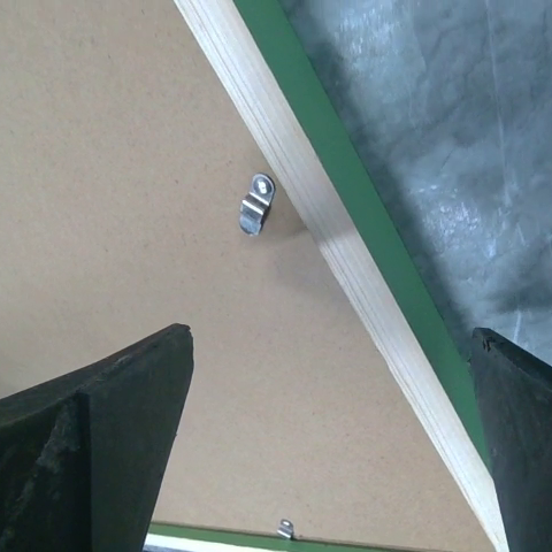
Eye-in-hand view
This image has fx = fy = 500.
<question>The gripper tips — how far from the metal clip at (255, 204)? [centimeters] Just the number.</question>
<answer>5.0</answer>
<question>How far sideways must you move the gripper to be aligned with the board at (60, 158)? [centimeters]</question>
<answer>left 10.4</answer>
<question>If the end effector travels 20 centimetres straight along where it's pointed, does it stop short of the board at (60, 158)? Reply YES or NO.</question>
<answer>NO.</answer>
